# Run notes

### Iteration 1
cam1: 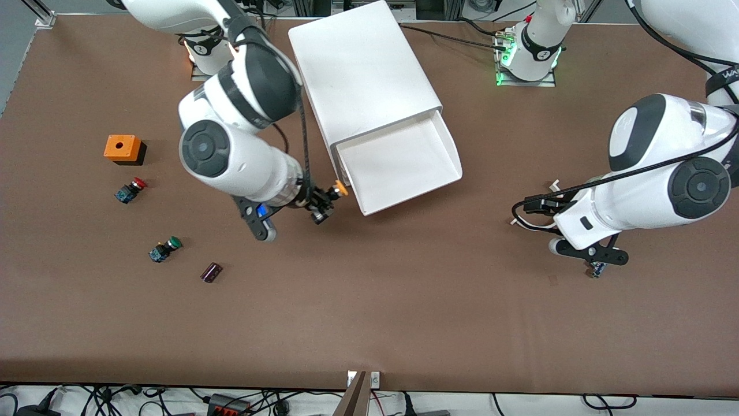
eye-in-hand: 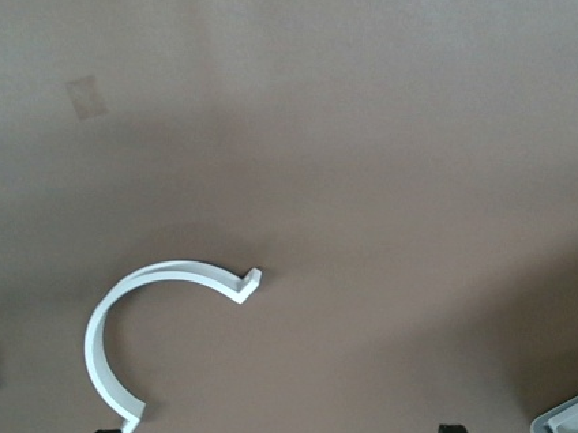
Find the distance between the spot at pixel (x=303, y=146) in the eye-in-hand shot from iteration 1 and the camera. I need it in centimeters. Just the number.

42.4


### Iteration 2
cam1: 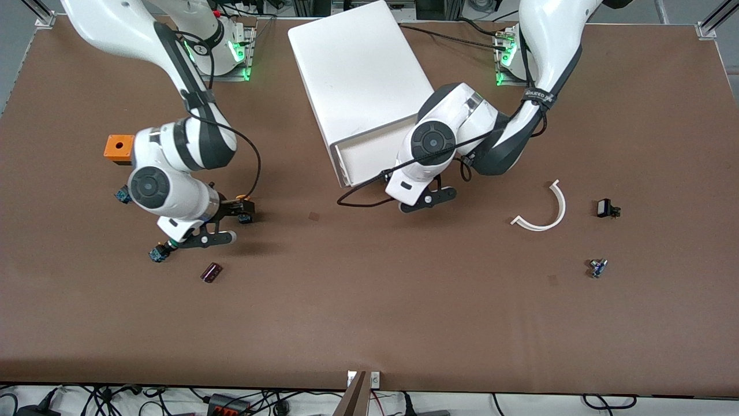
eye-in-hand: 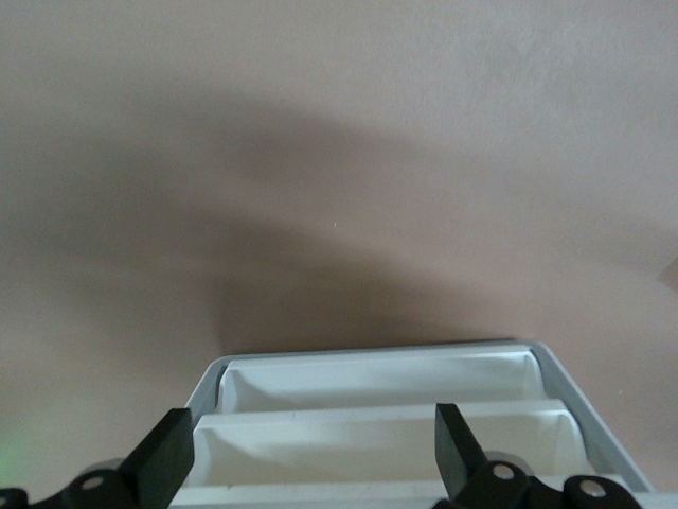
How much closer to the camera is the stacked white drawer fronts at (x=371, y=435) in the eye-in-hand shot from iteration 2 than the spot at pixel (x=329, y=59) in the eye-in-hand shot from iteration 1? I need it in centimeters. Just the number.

13.3

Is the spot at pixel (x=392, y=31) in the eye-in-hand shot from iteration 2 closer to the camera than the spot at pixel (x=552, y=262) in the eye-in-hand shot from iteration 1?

Yes

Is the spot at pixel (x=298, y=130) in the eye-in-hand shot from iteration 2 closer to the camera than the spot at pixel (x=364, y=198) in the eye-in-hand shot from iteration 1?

Yes

